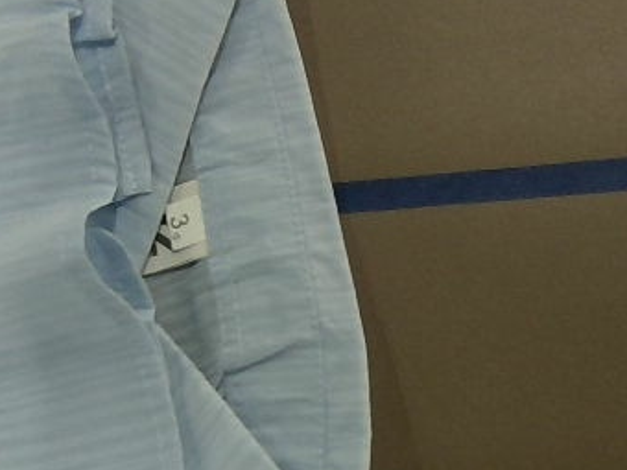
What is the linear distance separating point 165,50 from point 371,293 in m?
0.10

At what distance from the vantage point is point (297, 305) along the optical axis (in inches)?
9.94

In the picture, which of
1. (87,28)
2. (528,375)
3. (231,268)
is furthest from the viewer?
(87,28)

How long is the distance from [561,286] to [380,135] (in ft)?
0.23

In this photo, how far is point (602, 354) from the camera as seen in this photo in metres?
0.24

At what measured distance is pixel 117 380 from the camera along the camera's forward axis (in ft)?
0.85

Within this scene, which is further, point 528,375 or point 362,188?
point 362,188

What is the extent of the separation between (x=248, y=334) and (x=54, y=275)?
0.211ft

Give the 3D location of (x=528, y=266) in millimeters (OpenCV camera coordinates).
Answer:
(63, 9, 245)

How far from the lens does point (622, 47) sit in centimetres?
25.3

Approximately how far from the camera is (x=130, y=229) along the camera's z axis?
0.886 feet

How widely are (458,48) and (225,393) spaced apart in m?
0.13

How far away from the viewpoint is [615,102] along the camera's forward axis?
25.0 cm

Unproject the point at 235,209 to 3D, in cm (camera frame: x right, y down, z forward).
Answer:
(-2.4, -0.8, 26.3)

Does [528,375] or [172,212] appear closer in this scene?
[528,375]

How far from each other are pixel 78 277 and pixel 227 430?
6.6 centimetres

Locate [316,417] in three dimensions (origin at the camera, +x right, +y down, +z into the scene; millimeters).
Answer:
(1, 53, 245)

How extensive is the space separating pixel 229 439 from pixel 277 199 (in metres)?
0.07

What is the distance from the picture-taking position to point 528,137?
9.95 inches

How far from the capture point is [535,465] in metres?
0.23

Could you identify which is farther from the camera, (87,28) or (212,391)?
(87,28)

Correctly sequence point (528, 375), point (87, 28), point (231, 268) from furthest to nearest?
point (87, 28) > point (231, 268) > point (528, 375)

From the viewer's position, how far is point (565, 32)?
0.844 ft
